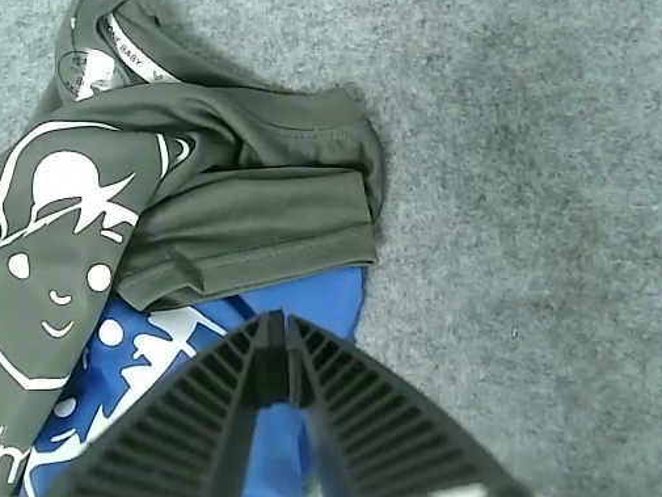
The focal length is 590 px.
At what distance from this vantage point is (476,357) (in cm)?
28.2

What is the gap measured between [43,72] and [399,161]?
19.0 cm

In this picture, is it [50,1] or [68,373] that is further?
[50,1]

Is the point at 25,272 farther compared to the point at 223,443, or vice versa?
the point at 25,272

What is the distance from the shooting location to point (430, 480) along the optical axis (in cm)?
7.9

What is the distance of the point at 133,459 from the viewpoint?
8.4 centimetres

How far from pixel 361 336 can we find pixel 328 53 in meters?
0.140

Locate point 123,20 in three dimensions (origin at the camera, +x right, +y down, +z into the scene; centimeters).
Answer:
(-9.4, -10.4, 26.5)

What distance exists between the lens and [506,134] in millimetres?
283

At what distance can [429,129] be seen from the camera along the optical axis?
28.6 cm

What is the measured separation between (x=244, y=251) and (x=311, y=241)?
30 millimetres

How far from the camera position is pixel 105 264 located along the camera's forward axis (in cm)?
23.9

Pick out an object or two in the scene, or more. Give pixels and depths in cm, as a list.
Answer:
- blue shirt (151,362): 23.2 cm
- olive shirt (230,186): 26.1 cm

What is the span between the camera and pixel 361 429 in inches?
3.55

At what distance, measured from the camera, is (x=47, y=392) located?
9.16 inches

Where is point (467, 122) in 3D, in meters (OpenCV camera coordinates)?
(0.066, -0.061, 0.284)

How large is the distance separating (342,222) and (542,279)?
3.88 inches

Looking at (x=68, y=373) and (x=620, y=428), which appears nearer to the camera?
(x=68, y=373)
